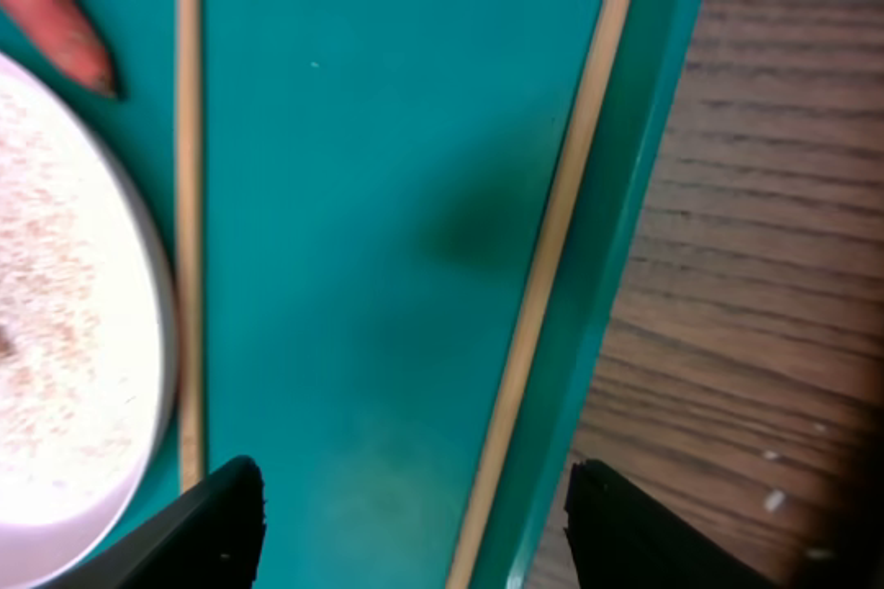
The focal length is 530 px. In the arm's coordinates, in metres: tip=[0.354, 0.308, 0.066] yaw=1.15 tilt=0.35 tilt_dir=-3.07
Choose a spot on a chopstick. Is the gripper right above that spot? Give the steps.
Chopstick: pixel (573, 138)
Spot straight below the gripper: (452, 384)
Error right in the picture ≈ 0.032 m
Error up in the picture ≈ 0.069 m
Picture right, in the arm's axes = (cos(yaw), sin(yaw)) = (cos(1.15), sin(1.15)) = (0.408, 0.913)
Picture up, in the arm's axes = (-sin(yaw), cos(yaw)) = (-0.913, 0.408)
Move = error right × picture right + error up × picture up = 0.032 × (0.408, 0.913) + 0.069 × (-0.913, 0.408) = (-0.050, 0.057) m
Goal = tip + move = (0.354, 0.308) + (-0.050, 0.057) = (0.304, 0.365) m
Length of the move = √((-0.050)² + 0.057²) = 0.076 m
Lined up (within 0.02 m)? 0.076 ≥ 0.02, so no
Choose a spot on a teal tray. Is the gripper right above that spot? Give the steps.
Teal tray: pixel (388, 105)
Spot straight below the gripper: (452, 384)
Error right in the picture ≈ -0.019 m
Error up in the picture ≈ 0.080 m
Picture right, in the arm's axes = (cos(yaw), sin(yaw)) = (cos(1.15), sin(1.15)) = (0.408, 0.913)
Picture up, in the arm's axes = (-sin(yaw), cos(yaw)) = (-0.913, 0.408)
Move = error right × picture right + error up × picture up = -0.019 × (0.408, 0.913) + 0.080 × (-0.913, 0.408) = (-0.081, 0.015) m
Goal = tip + move = (0.354, 0.308) + (-0.081, 0.015) = (0.273, 0.323) m
Length of the move = √((-0.081)² + 0.015²) = 0.082 m
Lined up (within 0.02 m)? 0.082 ≥ 0.02, so no
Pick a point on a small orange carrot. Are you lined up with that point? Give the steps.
Small orange carrot: pixel (61, 43)
Spot straight below the gripper: (452, 384)
Error right in the picture ≈ -0.113 m
Error up in the picture ≈ 0.098 m
Picture right, in the arm's axes = (cos(yaw), sin(yaw)) = (cos(1.15), sin(1.15)) = (0.408, 0.913)
Picture up, in the arm's axes = (-sin(yaw), cos(yaw)) = (-0.913, 0.408)
Move = error right × picture right + error up × picture up = -0.113 × (0.408, 0.913) + 0.098 × (-0.913, 0.408) = (-0.136, -0.063) m
Goal = tip + move = (0.354, 0.308) + (-0.136, -0.063) = (0.218, 0.245) m
Length of the move = √((-0.136)² + (-0.063)²) = 0.150 m
Lined up (within 0.02 m)? 0.150 ≥ 0.02, so no
